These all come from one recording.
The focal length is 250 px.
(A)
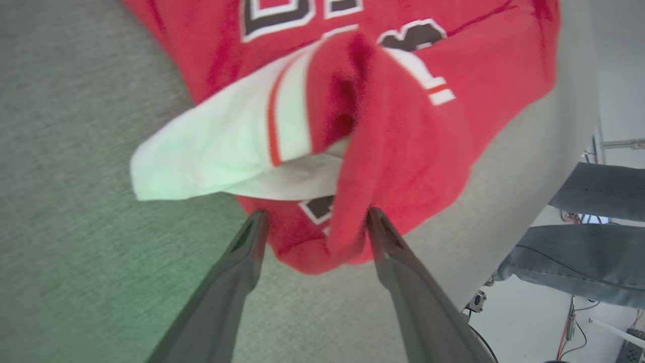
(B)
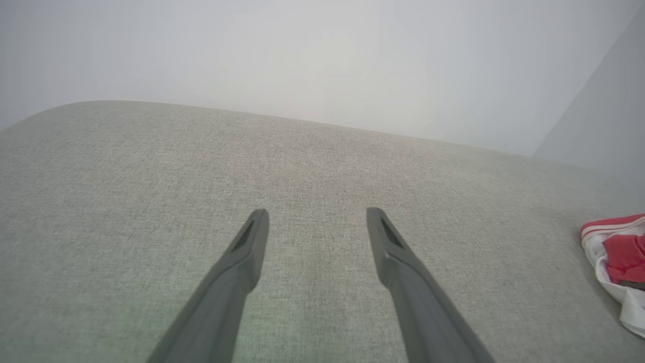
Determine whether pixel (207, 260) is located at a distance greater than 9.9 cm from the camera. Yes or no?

Yes.

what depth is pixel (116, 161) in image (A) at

10.5 cm.

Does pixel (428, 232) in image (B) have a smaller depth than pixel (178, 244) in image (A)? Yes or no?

No.

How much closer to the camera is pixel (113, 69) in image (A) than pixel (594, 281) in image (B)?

8.8 cm.

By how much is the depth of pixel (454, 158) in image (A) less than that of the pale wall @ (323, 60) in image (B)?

33.5 cm.

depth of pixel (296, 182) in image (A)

11.1 cm.

